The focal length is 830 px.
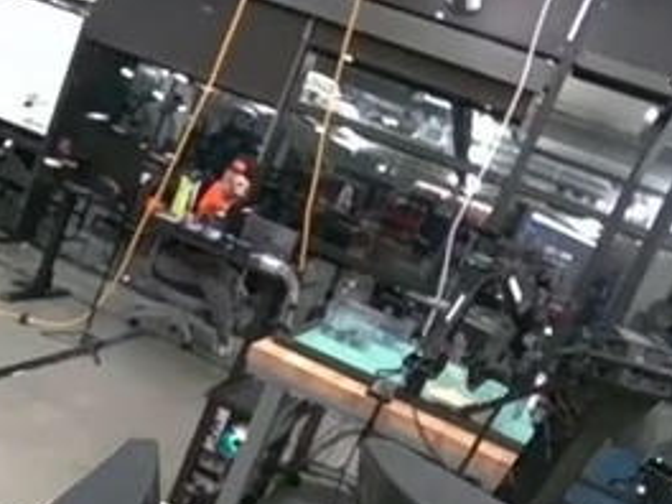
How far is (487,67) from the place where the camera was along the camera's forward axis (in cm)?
505.1

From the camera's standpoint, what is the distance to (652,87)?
16.521ft

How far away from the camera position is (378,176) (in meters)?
5.042

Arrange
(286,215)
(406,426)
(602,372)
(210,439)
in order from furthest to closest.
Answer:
(286,215) → (210,439) → (406,426) → (602,372)

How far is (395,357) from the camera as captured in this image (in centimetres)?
244.4

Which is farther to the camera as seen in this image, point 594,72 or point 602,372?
point 594,72

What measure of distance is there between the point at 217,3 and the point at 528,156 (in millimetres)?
2025

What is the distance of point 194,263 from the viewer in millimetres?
4642

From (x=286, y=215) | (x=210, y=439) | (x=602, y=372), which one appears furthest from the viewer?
(x=286, y=215)

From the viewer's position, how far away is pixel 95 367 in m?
3.864

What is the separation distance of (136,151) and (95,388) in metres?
1.285

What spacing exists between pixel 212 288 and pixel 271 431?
2.574m

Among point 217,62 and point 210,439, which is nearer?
point 210,439

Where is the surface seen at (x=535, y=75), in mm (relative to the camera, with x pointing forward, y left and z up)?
(5054, -1089, 984)

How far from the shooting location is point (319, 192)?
16.357 ft

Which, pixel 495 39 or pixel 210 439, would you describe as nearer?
pixel 210 439

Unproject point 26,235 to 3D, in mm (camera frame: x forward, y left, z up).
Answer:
(5191, 2026, 120)

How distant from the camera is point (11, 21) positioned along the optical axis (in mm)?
5167

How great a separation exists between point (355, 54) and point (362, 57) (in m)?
0.049

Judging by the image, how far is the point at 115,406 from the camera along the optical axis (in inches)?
137.13

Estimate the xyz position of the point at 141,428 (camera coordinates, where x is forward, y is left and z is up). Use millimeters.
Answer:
(3355, 820, -744)

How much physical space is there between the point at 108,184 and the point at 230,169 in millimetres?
750

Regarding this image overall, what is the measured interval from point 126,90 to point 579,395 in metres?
4.711
